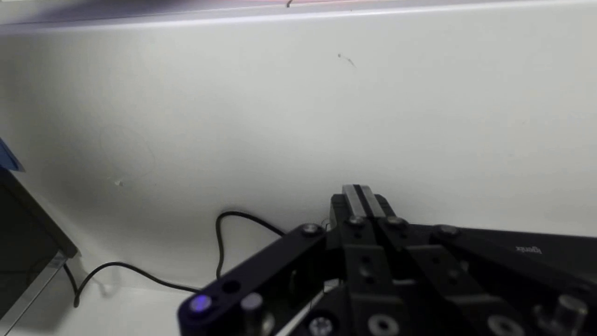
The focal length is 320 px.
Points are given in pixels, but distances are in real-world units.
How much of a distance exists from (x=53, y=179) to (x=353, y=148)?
493 mm

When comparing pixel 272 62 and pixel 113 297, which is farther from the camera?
pixel 113 297

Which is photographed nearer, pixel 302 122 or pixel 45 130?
pixel 302 122

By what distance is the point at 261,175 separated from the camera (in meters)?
0.45

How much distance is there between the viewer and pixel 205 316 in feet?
0.27

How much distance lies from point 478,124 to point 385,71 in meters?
0.12

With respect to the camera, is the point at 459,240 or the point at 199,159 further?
the point at 199,159

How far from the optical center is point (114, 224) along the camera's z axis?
1.929ft

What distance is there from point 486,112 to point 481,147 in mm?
45

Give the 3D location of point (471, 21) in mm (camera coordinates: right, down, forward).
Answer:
(157, -129, 282)

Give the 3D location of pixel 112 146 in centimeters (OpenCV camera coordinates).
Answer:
(-26.0, -3.0, 45.8)

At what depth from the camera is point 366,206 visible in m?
0.14

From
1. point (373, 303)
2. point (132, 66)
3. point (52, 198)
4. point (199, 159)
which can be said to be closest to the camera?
point (373, 303)

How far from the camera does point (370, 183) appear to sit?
421 mm

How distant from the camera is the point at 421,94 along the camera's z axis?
33.2cm

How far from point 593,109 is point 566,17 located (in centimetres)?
10.5

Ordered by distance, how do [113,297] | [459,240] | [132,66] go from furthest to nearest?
[113,297], [132,66], [459,240]

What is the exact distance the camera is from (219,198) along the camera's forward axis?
1.613ft

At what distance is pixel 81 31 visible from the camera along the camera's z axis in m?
0.35

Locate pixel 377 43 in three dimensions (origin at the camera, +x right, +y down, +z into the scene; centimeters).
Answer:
(8.0, -12.0, 30.7)

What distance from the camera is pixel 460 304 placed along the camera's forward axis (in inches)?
3.03

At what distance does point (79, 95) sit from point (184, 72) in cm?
15.9

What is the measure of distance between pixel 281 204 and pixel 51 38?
34.4 cm
